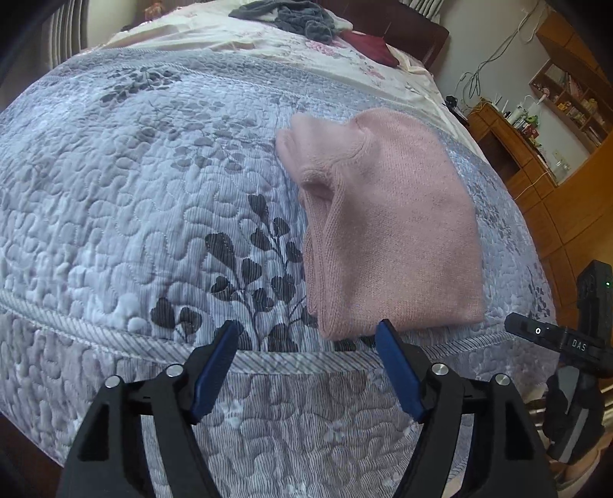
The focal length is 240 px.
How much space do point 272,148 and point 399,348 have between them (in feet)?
0.896

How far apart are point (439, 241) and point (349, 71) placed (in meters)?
0.756

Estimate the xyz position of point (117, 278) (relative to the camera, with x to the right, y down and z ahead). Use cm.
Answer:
(-14.2, 1.4, 13.4)

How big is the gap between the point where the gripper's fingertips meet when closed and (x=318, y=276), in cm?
5.6

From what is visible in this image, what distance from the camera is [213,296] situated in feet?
0.542

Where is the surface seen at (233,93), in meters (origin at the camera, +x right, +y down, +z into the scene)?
(-0.133, -0.304, 0.334)

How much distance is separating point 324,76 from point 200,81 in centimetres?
34.5

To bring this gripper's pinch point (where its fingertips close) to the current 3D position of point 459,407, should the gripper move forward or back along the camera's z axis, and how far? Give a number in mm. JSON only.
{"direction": "back", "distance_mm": 81}

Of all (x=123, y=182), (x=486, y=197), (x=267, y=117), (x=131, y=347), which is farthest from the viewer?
(x=486, y=197)

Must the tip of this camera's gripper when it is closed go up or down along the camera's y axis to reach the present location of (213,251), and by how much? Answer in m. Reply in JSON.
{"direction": "up", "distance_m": 0.042}

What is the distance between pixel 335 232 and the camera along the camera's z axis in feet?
0.553

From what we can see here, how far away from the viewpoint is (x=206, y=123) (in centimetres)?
25.8

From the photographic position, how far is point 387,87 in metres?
0.652

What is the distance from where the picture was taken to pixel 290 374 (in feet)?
0.553

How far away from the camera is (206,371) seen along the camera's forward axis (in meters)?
0.072

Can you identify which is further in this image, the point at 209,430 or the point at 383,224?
the point at 383,224

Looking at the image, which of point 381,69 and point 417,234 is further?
point 381,69

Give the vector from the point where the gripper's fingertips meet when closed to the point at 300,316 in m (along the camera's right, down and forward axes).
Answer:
(-0.005, 0.012, 0.061)

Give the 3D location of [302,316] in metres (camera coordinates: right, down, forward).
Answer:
(-0.004, 0.047, 0.193)

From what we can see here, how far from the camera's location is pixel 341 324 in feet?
0.517

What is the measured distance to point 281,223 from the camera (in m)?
0.224

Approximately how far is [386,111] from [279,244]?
24.2cm

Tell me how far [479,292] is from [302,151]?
24.0cm

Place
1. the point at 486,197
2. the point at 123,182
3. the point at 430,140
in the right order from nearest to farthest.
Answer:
the point at 123,182, the point at 430,140, the point at 486,197

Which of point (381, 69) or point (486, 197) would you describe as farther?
point (381, 69)

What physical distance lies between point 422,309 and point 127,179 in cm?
30.3

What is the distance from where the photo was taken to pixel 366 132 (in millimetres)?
257
